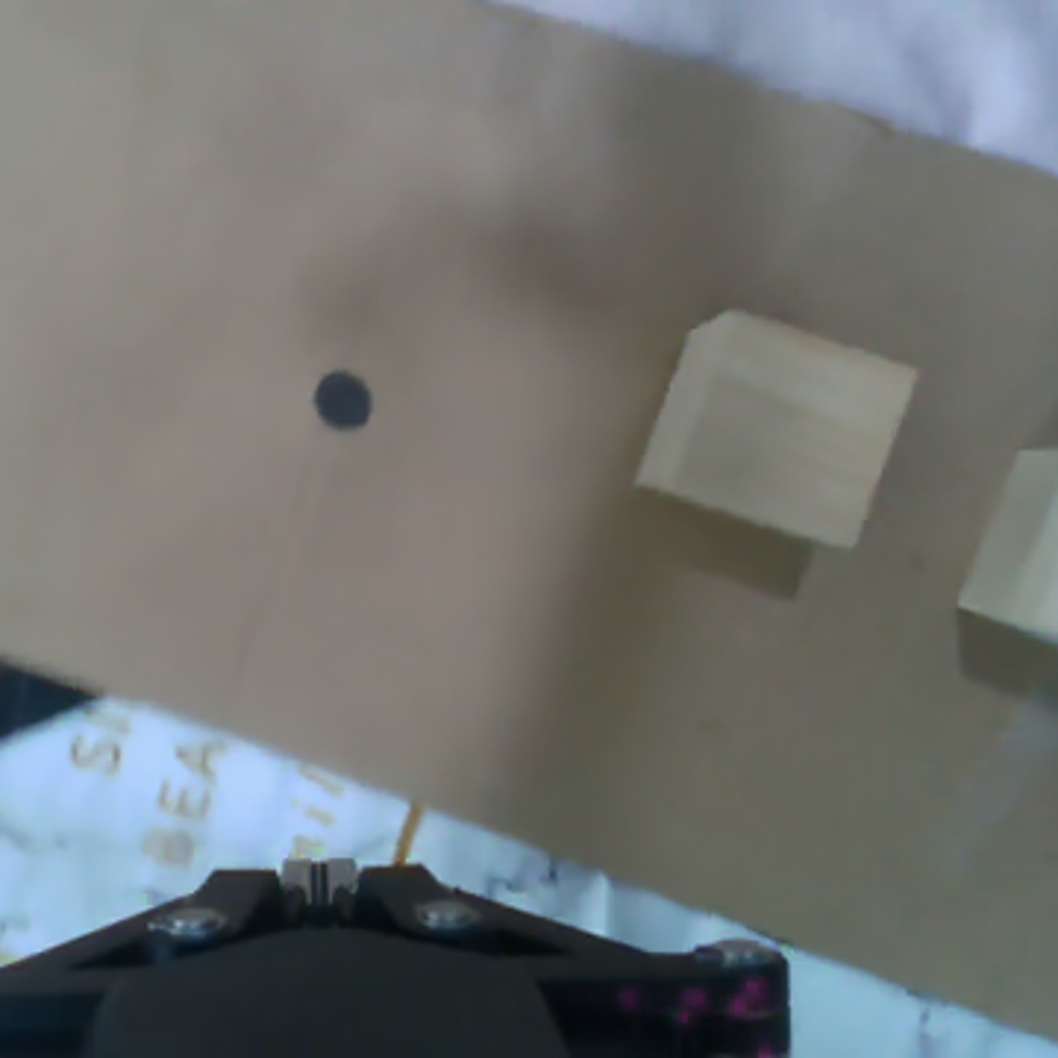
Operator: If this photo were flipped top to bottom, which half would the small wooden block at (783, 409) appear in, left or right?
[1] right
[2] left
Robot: [1]
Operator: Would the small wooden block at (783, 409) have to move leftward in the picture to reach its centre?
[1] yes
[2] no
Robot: [1]
